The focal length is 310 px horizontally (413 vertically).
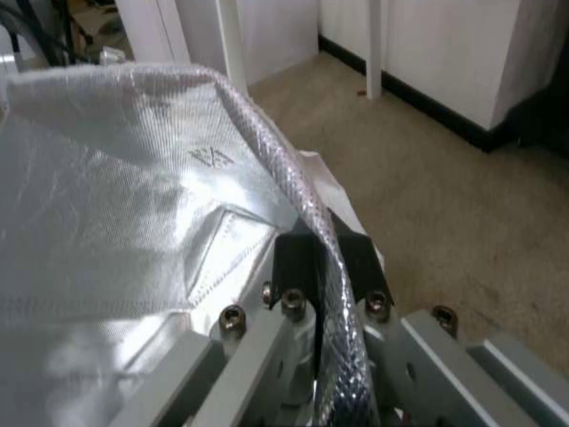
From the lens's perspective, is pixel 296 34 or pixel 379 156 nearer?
pixel 379 156

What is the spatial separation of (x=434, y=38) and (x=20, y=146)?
3.365ft

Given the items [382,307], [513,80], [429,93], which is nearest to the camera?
[382,307]

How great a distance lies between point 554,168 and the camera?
0.799 m

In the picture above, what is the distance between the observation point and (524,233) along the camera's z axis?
0.696 m

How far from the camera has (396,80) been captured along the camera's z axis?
1113 millimetres

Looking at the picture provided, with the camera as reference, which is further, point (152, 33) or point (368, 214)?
point (152, 33)

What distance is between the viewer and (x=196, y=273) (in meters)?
0.197

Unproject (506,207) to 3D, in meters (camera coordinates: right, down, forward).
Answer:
(0.556, -0.012, 0.751)

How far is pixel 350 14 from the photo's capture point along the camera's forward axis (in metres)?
1.234

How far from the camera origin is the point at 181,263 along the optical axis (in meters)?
0.198

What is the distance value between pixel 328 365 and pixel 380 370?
1.6cm

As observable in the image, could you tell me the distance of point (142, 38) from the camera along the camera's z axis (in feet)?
4.126

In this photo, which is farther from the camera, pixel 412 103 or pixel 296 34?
pixel 296 34

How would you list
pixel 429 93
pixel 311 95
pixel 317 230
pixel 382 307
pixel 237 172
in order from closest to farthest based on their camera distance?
1. pixel 382 307
2. pixel 317 230
3. pixel 237 172
4. pixel 429 93
5. pixel 311 95

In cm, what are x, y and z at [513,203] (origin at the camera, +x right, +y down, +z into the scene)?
(57.5, -1.9, 75.3)

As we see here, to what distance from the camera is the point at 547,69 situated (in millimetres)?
854

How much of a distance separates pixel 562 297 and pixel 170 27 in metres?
1.251

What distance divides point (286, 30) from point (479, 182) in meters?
0.936

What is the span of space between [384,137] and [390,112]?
0.119 meters

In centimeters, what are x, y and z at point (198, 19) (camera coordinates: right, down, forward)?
(-34.6, -58.5, 123.9)

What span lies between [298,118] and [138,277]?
3.324ft

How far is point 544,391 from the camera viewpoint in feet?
0.213
